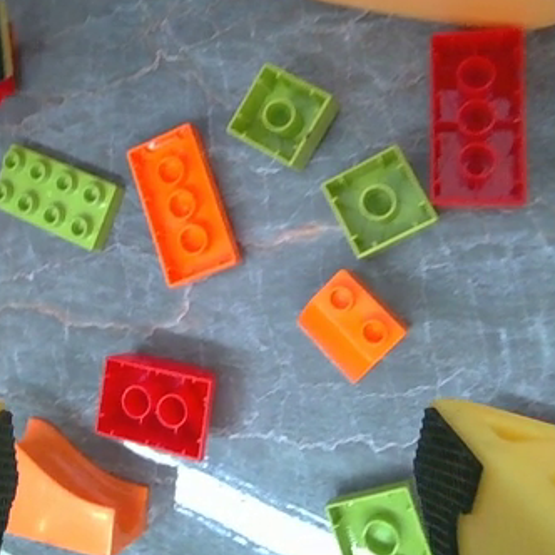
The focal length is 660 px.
Suppose a tracker confused the two and placed the long red brick at column 478, row 116 at the long orange brick at column 184, row 204's location. In the image, is its error toward the left or right?
Answer: Left
Which way should a virtual pan shift the view, right or left, so that the long orange brick at column 184, row 204 drifts toward the centre?
Answer: Left
If a tape measure were stretched from the green brick at column 388, row 540 to the red two-stud brick at column 156, row 405, which way would it unroll in the image, left or right?
Answer: Left
In the horizontal range covered by the long red brick at column 478, row 116 and the green brick at column 388, row 540, is the green brick at column 388, row 540 at the right or left end?
Answer: Left
If the red two-stud brick at column 156, row 405 were slid straight up to the top edge of the photo, would it still be in the right half?
Answer: No
If you slide a sheet of paper down over the printed photo from its top edge, which of the long orange brick at column 184, row 204 or the green brick at column 388, row 540 gets hidden first?
Answer: The long orange brick
